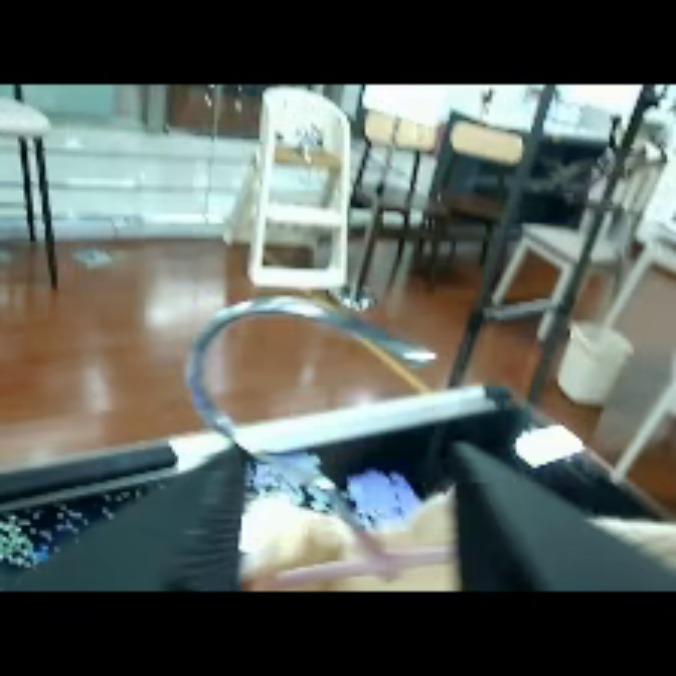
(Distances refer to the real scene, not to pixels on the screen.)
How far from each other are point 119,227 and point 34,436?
5.267 ft

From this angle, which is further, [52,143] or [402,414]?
[52,143]

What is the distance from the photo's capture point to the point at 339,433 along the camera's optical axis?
44.20 inches

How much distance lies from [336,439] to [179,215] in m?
2.552

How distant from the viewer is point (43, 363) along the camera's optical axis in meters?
2.195

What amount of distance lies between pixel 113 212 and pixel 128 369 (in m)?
1.266

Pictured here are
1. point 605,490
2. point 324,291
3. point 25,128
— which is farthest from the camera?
point 324,291

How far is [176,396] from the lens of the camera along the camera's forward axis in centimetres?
219.1

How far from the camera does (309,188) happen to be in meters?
3.511

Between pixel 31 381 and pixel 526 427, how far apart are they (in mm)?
1460

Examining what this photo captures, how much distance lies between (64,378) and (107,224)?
4.243 feet

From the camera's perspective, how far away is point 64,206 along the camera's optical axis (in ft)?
10.371

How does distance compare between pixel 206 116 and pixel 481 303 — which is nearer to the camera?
pixel 481 303

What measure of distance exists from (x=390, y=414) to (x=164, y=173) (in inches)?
99.08

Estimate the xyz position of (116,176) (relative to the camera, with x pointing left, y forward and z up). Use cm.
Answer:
(94.5, 327.2, 78.3)

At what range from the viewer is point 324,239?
3.591m

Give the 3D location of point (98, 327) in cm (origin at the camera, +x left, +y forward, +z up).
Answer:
(77.4, 246.7, 7.4)

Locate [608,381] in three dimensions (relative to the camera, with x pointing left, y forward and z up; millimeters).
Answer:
(-1077, 2746, -124)

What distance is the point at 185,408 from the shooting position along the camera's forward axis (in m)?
2.147

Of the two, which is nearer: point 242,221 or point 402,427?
point 402,427

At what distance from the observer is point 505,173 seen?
3644mm

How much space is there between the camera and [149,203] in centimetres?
335.3

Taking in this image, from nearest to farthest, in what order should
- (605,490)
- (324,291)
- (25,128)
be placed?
1. (605,490)
2. (25,128)
3. (324,291)
